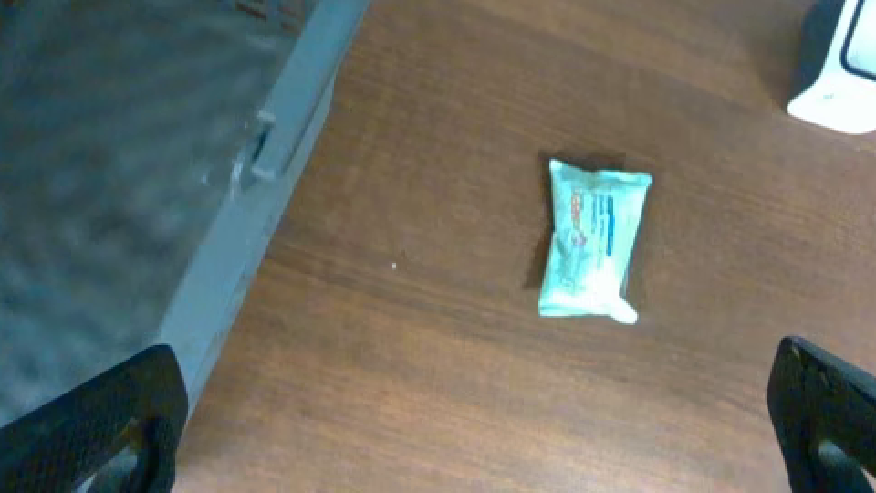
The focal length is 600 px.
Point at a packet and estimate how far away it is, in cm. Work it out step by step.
Position in the image: (599, 198)
Edge pixels: (589, 314), (600, 172)
Span in pixels = sqrt((600 - 589)^2 + (314 - 172)^2) = 142 px
Physical span ≈ 11.7 cm
Depth = focal length * physical span / span in pixels = 600 * 11.7 / 142 = 49.4 cm
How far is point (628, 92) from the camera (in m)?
0.55
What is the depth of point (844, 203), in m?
0.56
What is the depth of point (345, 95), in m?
0.50
